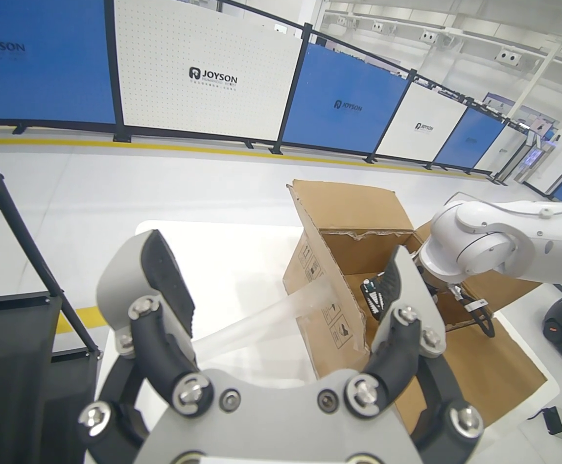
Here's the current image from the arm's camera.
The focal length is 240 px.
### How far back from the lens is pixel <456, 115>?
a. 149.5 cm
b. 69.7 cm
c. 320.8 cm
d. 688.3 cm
c

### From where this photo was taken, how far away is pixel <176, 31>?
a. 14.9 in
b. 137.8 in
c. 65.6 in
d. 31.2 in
c

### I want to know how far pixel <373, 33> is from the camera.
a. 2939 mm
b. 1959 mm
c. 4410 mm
c

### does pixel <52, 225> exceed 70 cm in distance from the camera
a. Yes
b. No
a

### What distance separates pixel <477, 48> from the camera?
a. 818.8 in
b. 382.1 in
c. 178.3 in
c

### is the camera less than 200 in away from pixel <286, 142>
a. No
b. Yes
b

